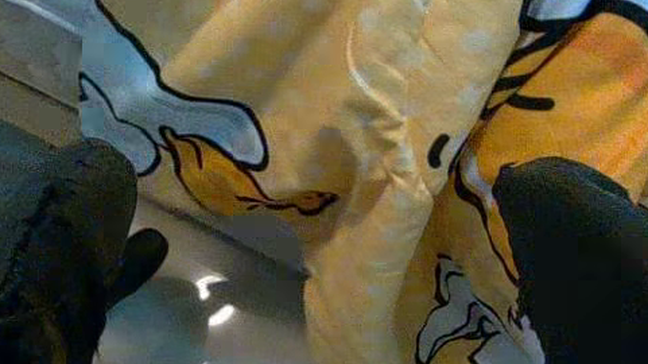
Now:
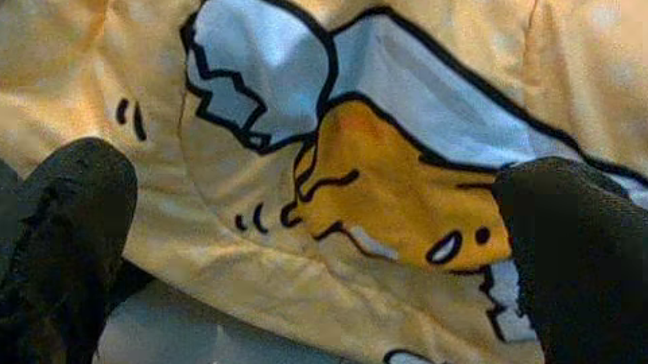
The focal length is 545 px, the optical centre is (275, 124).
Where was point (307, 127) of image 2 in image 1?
hidden
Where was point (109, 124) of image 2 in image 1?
hidden
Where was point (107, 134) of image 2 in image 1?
hidden
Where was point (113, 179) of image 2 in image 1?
on the gripper
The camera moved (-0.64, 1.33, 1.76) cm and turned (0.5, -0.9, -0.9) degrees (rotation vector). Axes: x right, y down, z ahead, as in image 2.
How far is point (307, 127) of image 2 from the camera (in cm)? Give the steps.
In image 1: hidden, so can't triangulate
Estimated depth ≈ 32.5 cm
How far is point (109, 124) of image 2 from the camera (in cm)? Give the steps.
In image 1: hidden, so can't triangulate
Estimated depth ≈ 32.9 cm
